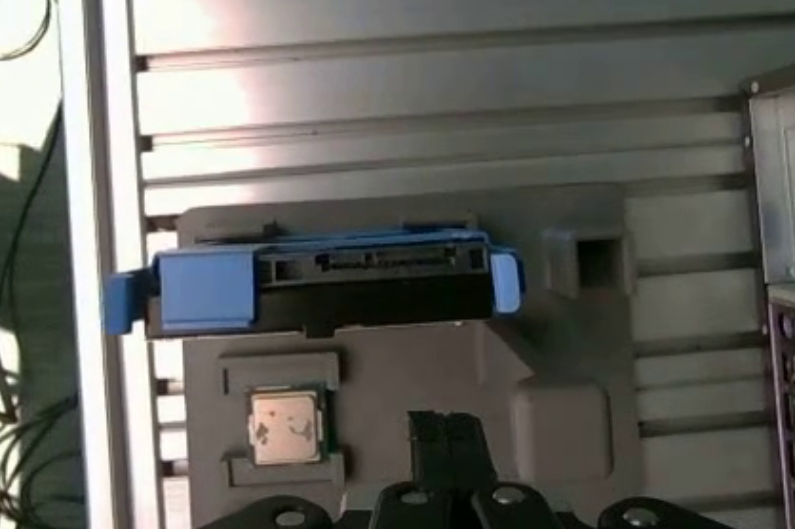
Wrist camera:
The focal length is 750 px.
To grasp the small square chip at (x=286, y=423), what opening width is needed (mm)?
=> 36 mm
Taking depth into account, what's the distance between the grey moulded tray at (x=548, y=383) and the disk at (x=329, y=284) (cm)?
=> 7.5 cm
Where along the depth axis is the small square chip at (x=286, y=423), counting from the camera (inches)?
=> 13.7 in
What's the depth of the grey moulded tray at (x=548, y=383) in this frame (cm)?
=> 23.1 cm
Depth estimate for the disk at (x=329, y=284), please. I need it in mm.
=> 216 mm
